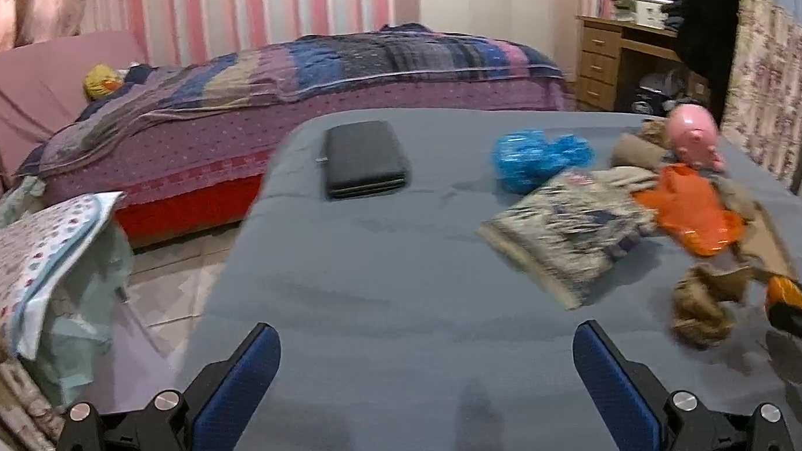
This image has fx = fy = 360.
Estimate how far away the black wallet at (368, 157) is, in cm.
36.5
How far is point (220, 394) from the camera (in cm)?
7.0
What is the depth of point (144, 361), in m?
0.537
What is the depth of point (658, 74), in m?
1.895
